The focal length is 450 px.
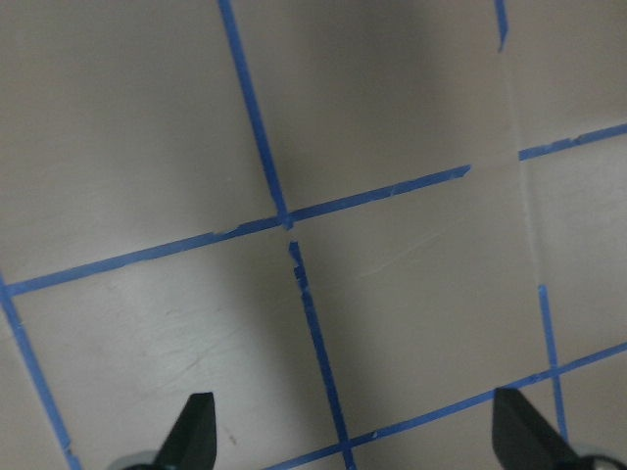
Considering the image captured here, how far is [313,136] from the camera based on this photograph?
1.311 ft

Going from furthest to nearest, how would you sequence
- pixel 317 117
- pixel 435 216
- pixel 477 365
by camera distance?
pixel 477 365 > pixel 435 216 > pixel 317 117

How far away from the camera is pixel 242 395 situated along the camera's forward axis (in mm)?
426

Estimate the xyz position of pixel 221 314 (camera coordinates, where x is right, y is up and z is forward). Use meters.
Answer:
(-0.085, -0.070, 0.409)

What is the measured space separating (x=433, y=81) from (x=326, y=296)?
22.0 centimetres

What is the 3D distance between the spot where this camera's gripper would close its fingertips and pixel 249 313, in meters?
0.26

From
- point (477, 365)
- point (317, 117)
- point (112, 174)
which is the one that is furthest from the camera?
point (477, 365)

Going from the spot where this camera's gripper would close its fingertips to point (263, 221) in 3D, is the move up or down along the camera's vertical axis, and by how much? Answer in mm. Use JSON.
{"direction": "up", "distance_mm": 71}

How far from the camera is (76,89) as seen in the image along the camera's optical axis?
355 millimetres

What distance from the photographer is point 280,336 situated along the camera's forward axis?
0.42m

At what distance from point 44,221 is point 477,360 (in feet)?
1.40

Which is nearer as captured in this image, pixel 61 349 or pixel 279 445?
pixel 61 349

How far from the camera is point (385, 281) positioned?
436 millimetres

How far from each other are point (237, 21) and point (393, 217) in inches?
8.54

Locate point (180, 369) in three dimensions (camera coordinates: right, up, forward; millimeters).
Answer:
(-122, -120, 410)

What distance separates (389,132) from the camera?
0.41m

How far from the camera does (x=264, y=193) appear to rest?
399mm

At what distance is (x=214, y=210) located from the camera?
39.2 cm

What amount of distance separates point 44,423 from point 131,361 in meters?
0.09

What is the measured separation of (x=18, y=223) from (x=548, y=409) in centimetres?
55.2

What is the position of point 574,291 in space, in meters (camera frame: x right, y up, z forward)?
(0.275, -0.058, 0.483)

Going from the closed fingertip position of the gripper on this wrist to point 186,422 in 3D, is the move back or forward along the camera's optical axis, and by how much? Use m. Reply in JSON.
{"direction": "back", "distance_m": 0.035}

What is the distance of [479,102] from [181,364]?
36.6 cm

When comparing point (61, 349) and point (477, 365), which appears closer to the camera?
point (61, 349)

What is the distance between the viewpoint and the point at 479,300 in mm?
461

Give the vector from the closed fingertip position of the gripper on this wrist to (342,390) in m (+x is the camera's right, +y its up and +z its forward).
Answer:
(0.013, -0.093, 0.286)

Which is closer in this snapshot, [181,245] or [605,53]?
[181,245]
